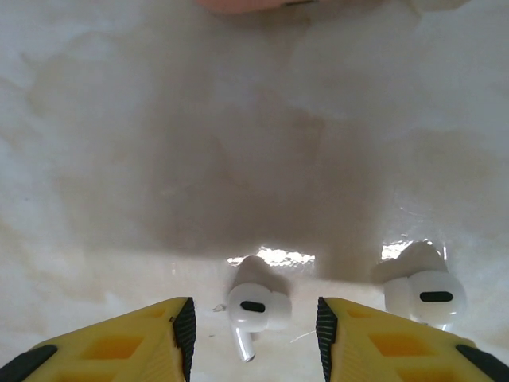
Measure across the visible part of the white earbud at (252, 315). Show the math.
Real size ≈ 1.6 cm
Edges: (230, 292), (265, 329)
Size in the image = √((265 - 230)² + (329 - 292)²) = 51 px
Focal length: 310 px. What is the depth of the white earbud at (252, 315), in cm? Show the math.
Distance = focal length × real size / size in the image = 310 × 1.6 / 51 = 9.7 cm
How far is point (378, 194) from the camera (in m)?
0.093
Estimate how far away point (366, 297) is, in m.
0.105
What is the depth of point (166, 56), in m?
0.089
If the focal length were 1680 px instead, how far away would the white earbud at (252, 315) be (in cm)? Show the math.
Distance = focal length × real size / size in the image = 1680 × 1.6 / 51 = 52.7 cm
